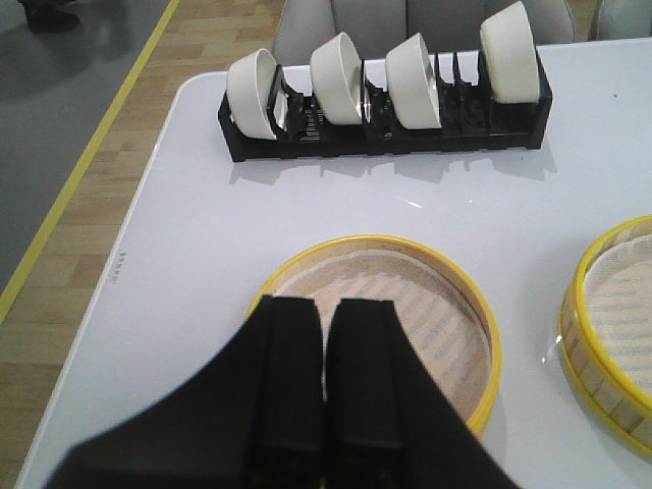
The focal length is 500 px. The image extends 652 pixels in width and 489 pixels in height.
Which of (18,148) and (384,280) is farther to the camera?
(18,148)

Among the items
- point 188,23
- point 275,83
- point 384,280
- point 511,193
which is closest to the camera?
point 384,280

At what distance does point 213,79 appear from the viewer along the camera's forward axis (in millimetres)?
817

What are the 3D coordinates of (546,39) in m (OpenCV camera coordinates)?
(0.344, -0.286, 0.789)

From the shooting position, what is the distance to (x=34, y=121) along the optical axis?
2.225 metres

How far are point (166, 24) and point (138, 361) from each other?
2.650 m

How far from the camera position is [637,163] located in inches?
23.40

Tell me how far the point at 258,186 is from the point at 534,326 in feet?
1.193

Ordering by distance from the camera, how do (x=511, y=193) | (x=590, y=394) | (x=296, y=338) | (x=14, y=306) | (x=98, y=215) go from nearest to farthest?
(x=296, y=338), (x=590, y=394), (x=511, y=193), (x=14, y=306), (x=98, y=215)

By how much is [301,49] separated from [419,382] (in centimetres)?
81.2

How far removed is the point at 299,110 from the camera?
2.303 ft

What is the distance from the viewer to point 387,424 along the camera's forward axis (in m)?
0.075

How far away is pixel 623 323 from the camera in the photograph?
43.8cm

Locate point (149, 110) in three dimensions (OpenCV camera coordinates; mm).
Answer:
(-788, -494, 2230)

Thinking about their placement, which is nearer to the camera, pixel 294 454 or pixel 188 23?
pixel 294 454

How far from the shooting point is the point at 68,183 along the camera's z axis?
76.19 inches

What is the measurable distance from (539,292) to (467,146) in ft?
0.713

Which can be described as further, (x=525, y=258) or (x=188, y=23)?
(x=188, y=23)

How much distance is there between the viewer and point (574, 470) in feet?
1.301

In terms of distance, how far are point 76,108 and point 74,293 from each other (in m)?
1.018

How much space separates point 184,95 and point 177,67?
1806 mm

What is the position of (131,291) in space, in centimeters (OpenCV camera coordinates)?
(-21.9, 7.9, 56.3)

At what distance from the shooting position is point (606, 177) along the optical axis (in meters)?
0.587
